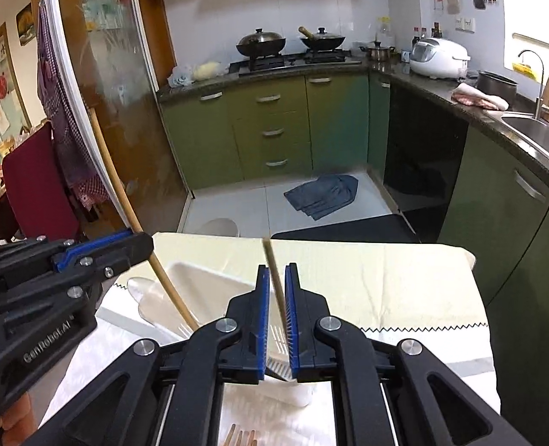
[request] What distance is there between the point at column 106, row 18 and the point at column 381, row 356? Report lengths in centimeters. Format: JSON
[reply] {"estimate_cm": 143.5}
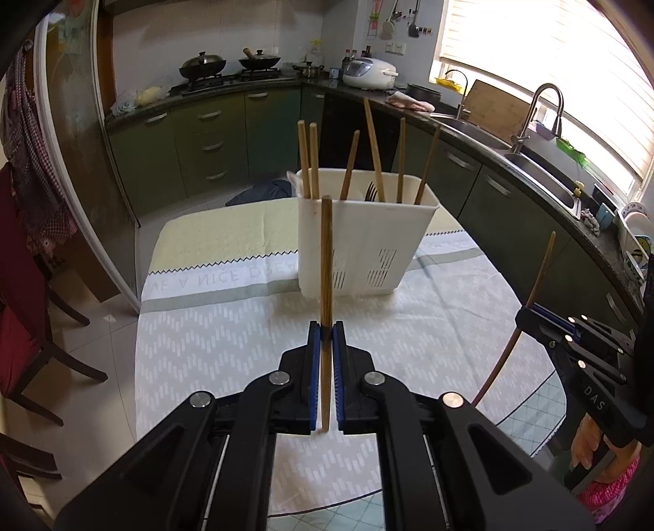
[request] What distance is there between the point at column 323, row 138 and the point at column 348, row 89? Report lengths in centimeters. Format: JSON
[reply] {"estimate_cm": 36.4}
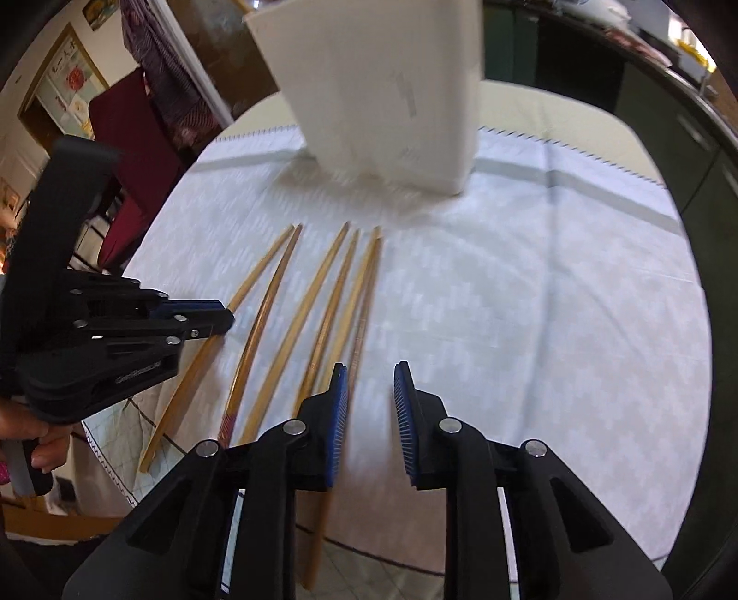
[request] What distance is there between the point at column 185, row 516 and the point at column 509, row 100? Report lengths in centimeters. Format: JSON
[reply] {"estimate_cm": 41.2}
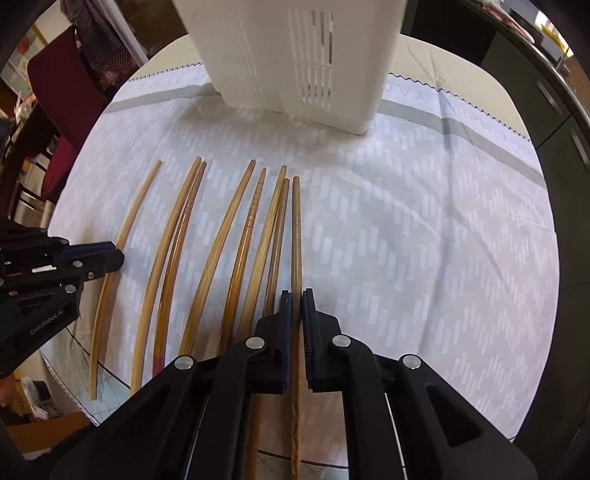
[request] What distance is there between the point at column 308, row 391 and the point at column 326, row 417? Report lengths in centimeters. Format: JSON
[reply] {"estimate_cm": 2.3}
